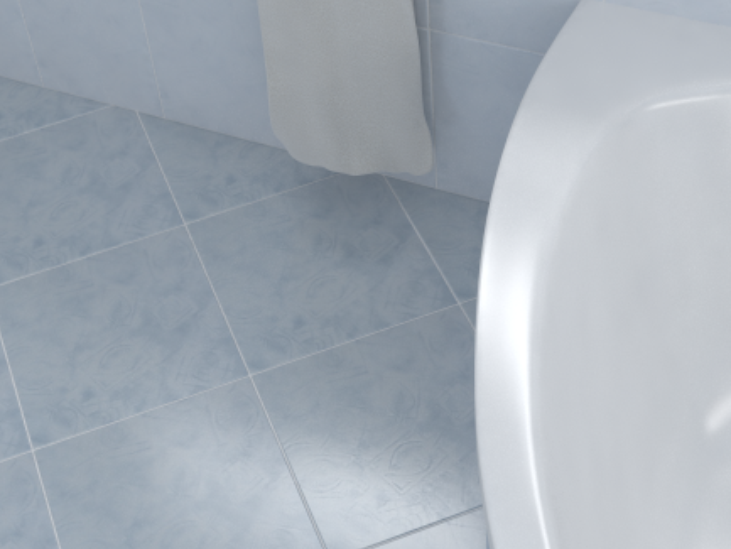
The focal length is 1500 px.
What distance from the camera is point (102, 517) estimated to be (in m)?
2.06

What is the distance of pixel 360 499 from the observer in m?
2.06

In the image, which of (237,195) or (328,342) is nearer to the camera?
(328,342)

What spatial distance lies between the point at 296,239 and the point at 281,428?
36 cm

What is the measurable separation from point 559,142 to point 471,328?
1.53 feet

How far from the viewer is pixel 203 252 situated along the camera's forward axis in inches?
93.4

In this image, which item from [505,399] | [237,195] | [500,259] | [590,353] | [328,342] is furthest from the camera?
[237,195]

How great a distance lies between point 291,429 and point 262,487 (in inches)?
4.0

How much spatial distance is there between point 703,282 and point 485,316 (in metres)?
0.45

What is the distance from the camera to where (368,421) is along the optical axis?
7.03 ft

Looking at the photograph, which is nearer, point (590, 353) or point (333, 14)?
point (590, 353)

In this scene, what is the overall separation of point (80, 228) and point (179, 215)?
17 centimetres

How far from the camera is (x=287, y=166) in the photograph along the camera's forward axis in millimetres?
2486

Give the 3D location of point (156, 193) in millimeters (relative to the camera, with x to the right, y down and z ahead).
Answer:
(-348, -134, 2466)

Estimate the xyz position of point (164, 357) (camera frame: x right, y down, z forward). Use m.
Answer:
(-0.30, 0.12, 2.24)

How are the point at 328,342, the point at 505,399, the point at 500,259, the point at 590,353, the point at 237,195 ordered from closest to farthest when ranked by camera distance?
the point at 505,399
the point at 500,259
the point at 590,353
the point at 328,342
the point at 237,195

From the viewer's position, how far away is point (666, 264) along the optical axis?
1979 mm

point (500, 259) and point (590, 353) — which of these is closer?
point (500, 259)

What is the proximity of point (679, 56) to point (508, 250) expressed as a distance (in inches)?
15.6

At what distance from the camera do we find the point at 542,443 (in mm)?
1583

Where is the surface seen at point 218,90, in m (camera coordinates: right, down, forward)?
(-0.24, -0.31, 2.47)

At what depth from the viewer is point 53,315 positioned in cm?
231

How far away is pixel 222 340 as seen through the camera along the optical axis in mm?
2253
